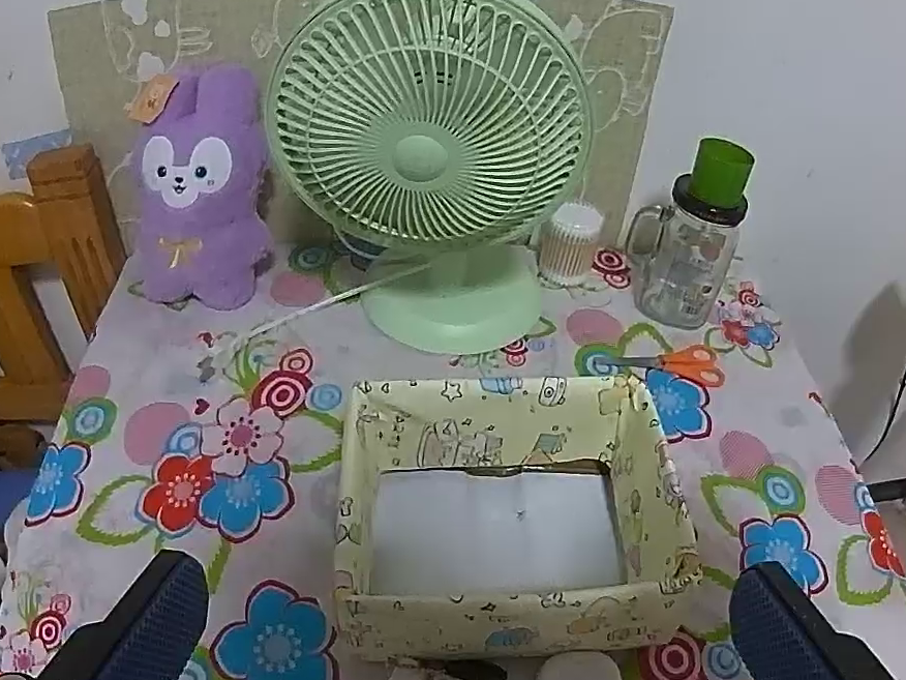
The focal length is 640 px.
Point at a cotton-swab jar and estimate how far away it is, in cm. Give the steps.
Position in the image: (569, 243)
Opposite edges: (557, 284), (577, 202)
Size in pixels = √((577 - 557)² + (284 - 202)²) = 84 px
True size ≈ 8.7 cm
Distance = focal length × true size / size in pixels = 640 × 8.7 / 84 = 66.3 cm
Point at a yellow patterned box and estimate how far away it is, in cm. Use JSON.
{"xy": [509, 616], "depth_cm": 30.9}
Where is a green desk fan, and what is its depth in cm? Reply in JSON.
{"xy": [432, 160], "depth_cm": 37.8}
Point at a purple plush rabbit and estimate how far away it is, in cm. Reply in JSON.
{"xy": [200, 191], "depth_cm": 50.8}
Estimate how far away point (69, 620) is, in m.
0.353
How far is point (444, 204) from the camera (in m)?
0.410
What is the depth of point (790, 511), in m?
0.464
